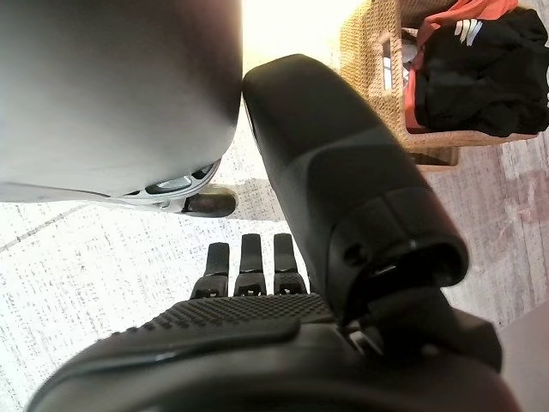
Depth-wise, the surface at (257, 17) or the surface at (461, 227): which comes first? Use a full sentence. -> Between the surface at (461, 227) and the surface at (257, 17), the nearer to the camera turns out to be the surface at (257, 17).
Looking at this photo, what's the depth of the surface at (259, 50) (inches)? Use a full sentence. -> The camera sees the surface at (259, 50) at a depth of 30.3 inches.
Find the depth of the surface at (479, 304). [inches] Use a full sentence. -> The estimated depth of the surface at (479, 304) from the camera is 42.0 inches.
